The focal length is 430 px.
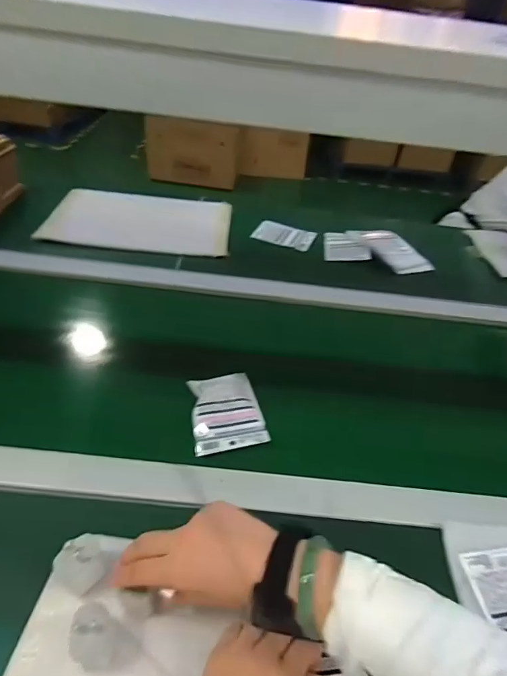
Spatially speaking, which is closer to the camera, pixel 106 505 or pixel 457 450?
pixel 106 505

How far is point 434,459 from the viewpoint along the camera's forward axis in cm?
117.3

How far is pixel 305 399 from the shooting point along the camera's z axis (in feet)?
4.353

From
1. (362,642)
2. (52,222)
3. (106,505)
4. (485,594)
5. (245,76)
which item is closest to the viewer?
(362,642)

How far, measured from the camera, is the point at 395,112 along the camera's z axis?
4.276 ft

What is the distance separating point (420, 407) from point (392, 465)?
0.602ft

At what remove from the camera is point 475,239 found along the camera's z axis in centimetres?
111.8

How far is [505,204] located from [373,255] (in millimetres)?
477

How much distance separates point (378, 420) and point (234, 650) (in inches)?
37.83

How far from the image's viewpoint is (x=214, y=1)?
115.9 cm

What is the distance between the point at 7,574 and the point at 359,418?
3.264 feet

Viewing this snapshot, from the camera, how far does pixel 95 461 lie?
1.790 ft

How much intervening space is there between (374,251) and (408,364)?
0.388 meters

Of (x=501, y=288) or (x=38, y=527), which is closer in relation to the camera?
(x=38, y=527)

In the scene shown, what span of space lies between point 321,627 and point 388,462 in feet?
3.259

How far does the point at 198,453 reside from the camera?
57.7cm

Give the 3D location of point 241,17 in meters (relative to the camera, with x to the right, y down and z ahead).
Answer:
(-0.032, -0.879, 1.193)

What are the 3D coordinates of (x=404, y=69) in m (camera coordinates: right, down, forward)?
(0.413, -0.733, 1.190)

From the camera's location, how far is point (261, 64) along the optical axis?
1.283 meters

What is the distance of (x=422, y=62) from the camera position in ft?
3.761

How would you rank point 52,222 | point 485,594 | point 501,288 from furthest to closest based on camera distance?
1. point 501,288
2. point 52,222
3. point 485,594

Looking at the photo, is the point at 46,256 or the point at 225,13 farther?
the point at 225,13

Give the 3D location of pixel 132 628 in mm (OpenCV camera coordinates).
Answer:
(-114, 272, 402)
